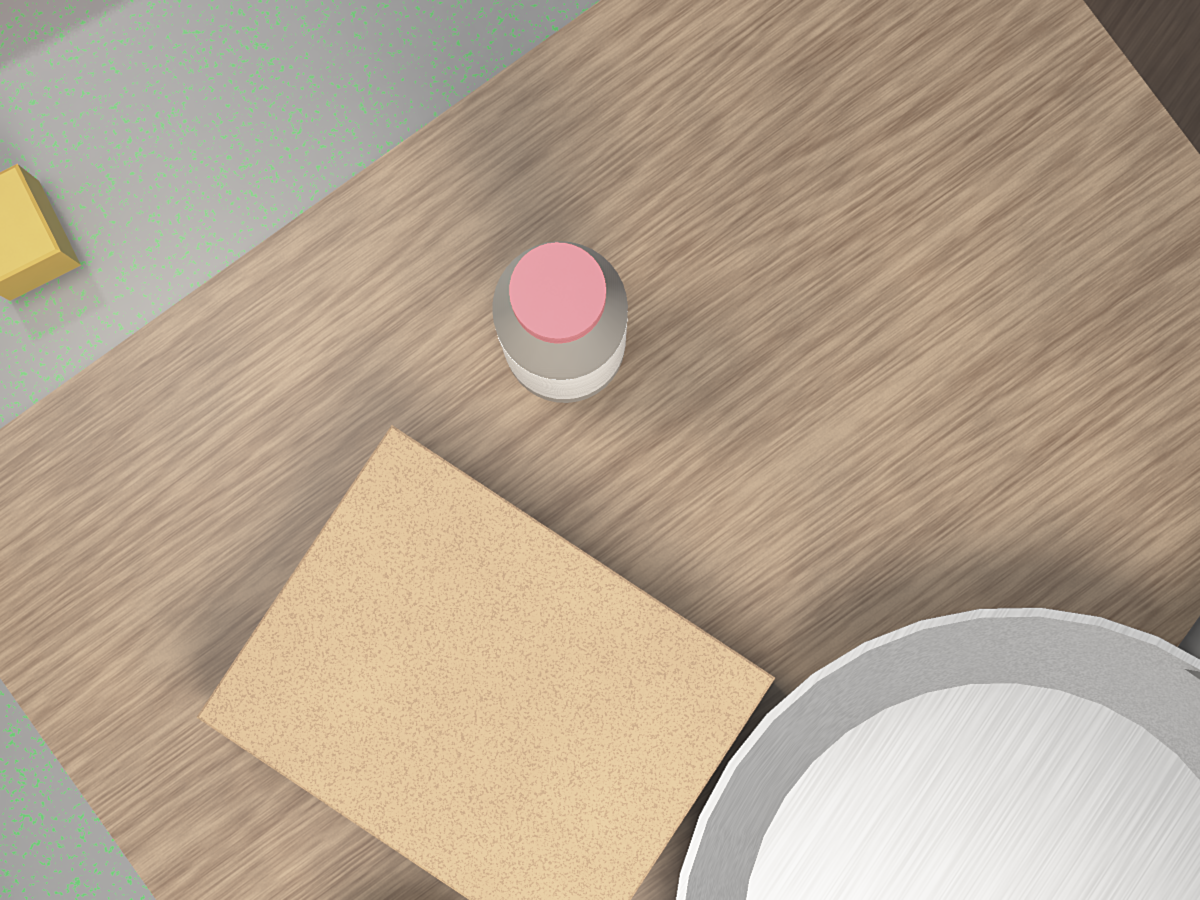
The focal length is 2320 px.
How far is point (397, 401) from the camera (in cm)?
85.3
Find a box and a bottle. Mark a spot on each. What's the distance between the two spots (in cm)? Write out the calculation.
Box: pixel (483, 690), depth ≈ 80.2 cm
Bottle: pixel (561, 320), depth ≈ 72.0 cm
Offset across the image ≈ 12.6 cm
Depth offset = 80.2 - 72.0 = 8.2 cm
Total distance = √(offset across the image² + depth offset²) = √(12.6² + 8.2²) = 15.0 cm
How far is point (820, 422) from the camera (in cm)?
85.2
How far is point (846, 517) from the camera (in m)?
0.850
